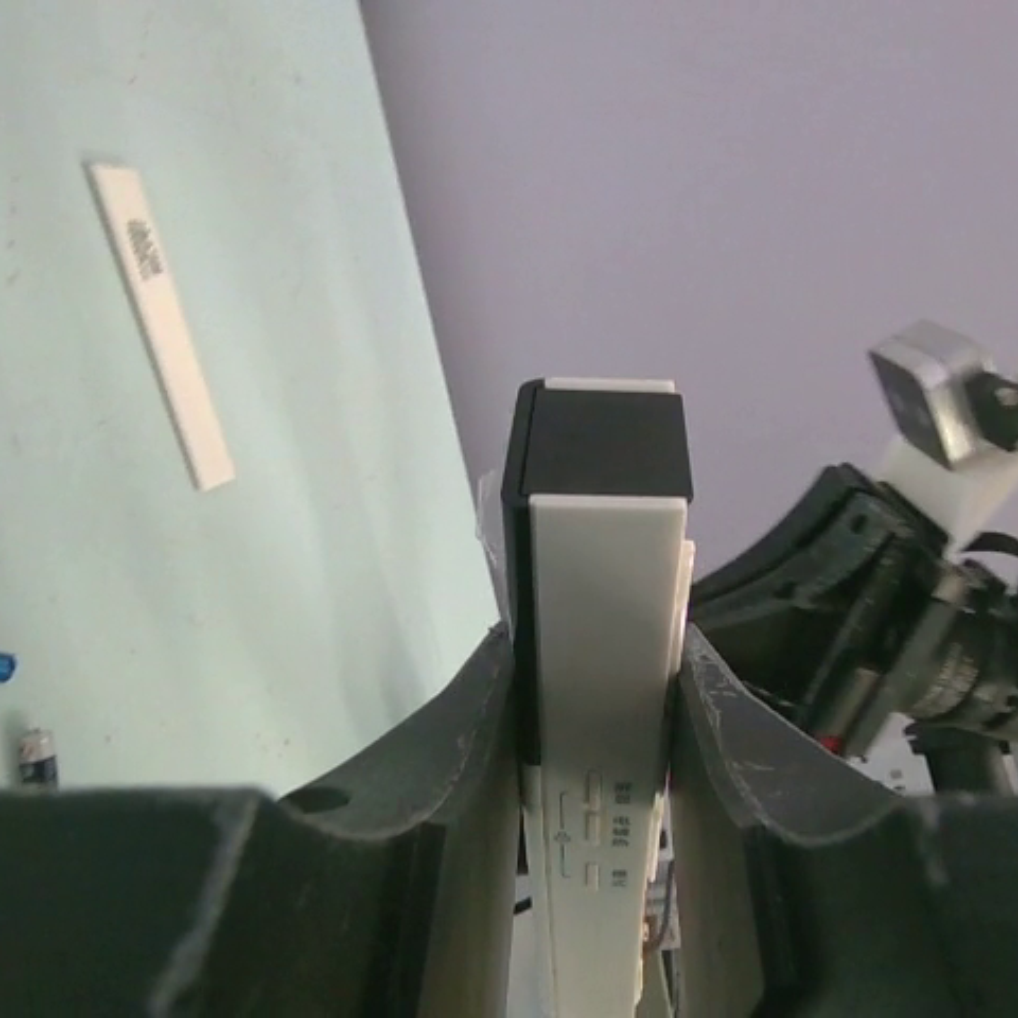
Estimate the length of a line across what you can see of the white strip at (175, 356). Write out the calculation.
Actual size ≈ 15.1 cm
Edge pixels: (109, 165), (219, 483)
Size in the image = √((219 - 109)² + (483 - 165)²) = 336 px
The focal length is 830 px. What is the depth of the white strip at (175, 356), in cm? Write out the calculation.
Depth = focal length × actual size / size in the image = 830 × 15.1 / 336 = 37.3 cm
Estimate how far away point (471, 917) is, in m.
0.073
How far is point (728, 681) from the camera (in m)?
0.112
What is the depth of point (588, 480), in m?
0.100
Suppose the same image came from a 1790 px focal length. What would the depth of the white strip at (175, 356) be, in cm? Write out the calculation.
Depth = focal length × actual size / size in the image = 1790 × 15.1 / 336 = 80.4 cm
